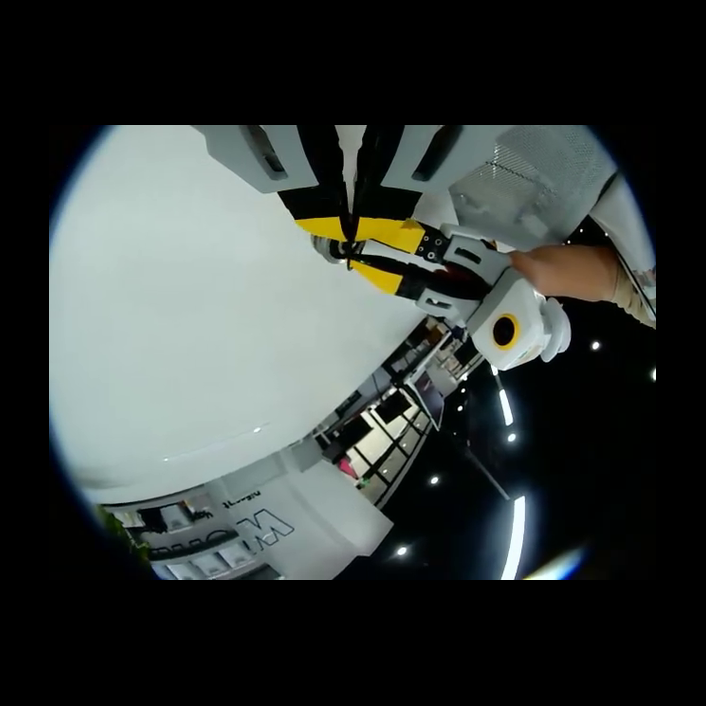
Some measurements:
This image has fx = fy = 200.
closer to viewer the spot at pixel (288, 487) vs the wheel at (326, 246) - the wheel at (326, 246)
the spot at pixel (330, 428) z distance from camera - 216.5 centimetres
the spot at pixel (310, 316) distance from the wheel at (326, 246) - 10.3 centimetres
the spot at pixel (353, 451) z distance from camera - 303.5 centimetres
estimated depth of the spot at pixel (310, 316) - 22.4 centimetres
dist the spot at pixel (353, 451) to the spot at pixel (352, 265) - 349.6 centimetres
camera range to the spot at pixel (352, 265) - 14.9 centimetres
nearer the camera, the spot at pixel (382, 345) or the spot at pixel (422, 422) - the spot at pixel (382, 345)
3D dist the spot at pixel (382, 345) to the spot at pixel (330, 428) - 194.9 centimetres
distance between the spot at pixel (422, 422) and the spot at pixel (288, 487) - 346.0 centimetres
